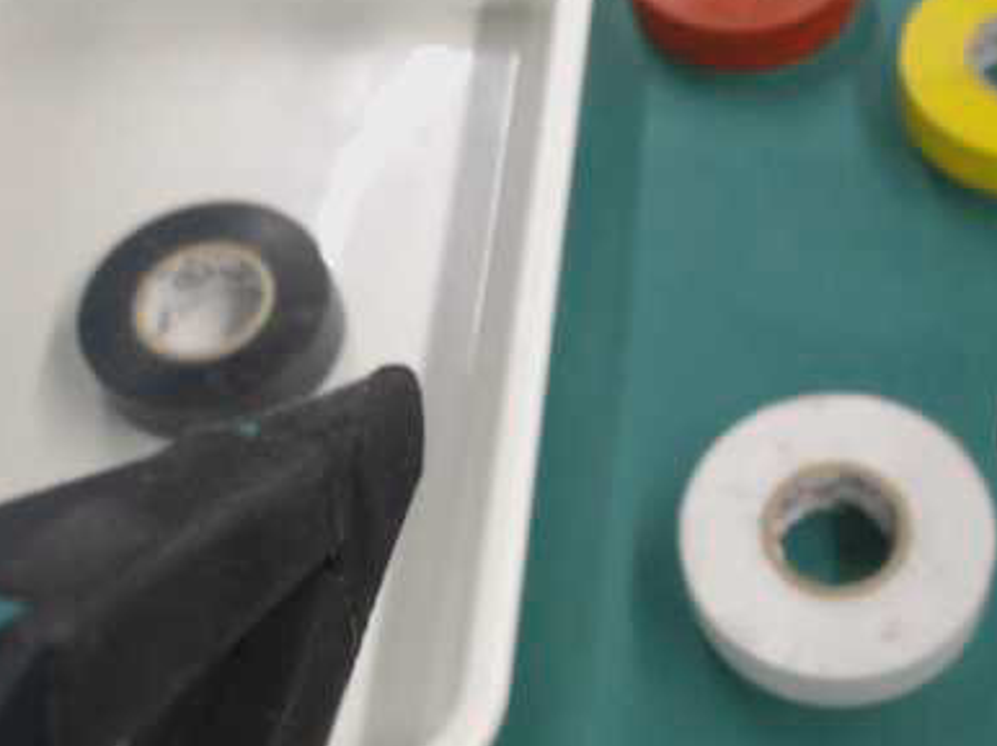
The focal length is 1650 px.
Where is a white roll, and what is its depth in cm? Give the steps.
Location: (822, 644)
Opposite edges: (680, 551), (995, 551)
Span in pixels = 995 - 680 = 315 px
Actual span ~ 7.5 cm
Depth = focal length * actual span / span in pixels = 1650 * 7.5 / 315 = 39.3 cm
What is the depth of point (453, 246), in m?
0.470
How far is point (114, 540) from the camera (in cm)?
10.9
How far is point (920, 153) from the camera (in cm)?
47.9
